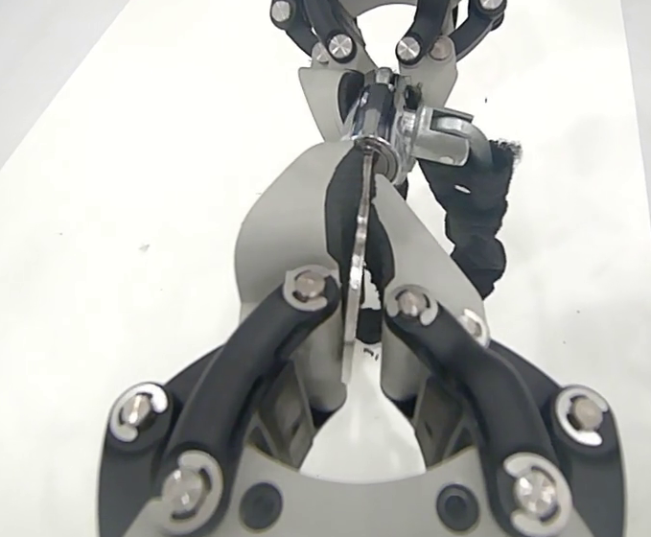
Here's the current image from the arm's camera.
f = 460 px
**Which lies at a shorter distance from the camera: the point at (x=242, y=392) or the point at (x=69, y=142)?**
the point at (x=242, y=392)

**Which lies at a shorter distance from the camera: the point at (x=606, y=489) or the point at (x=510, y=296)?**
the point at (x=606, y=489)

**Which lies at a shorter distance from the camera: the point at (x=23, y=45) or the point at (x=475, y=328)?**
the point at (x=475, y=328)

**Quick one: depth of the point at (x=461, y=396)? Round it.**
approximately 8cm

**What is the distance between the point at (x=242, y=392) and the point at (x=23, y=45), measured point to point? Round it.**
approximately 186cm

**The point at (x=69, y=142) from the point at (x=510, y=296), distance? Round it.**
approximately 44cm

